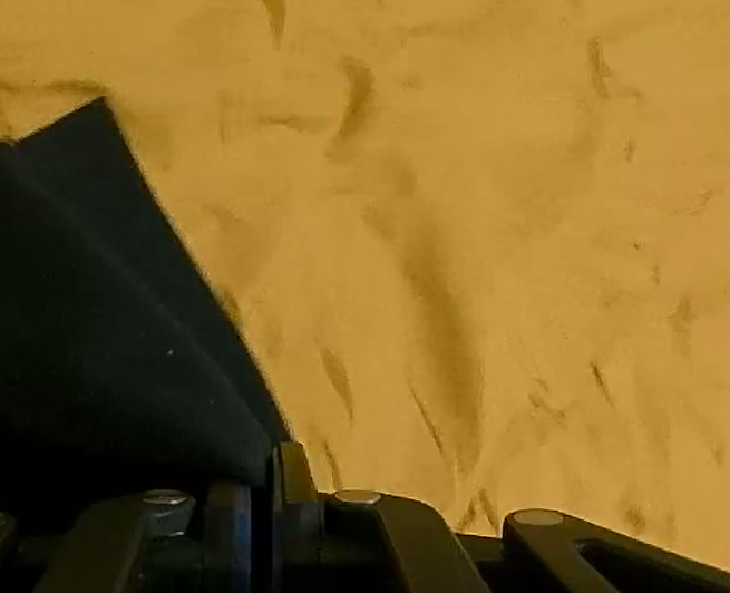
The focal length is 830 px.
The segment joining pixel 357,321 and the yellow bedspread seen at 488,77 has a length of 147 mm.
Measured from the camera, the farther of pixel 357,321 and the yellow bedspread seen at 488,77 is the yellow bedspread seen at 488,77.
Between pixel 660,16 and pixel 496,491, the lens is nearest to pixel 496,491.
Of pixel 500,307 and pixel 636,430, the more remote from the camera is pixel 636,430.
From where the picture was taken, pixel 503,451 is about 359 mm away.
A string stretched from pixel 636,430 to pixel 496,491 would measure 130 mm.
A string stretched from pixel 500,307 to pixel 701,546 would measure 255 mm.
The camera sees pixel 701,546 at a depth of 493 mm.
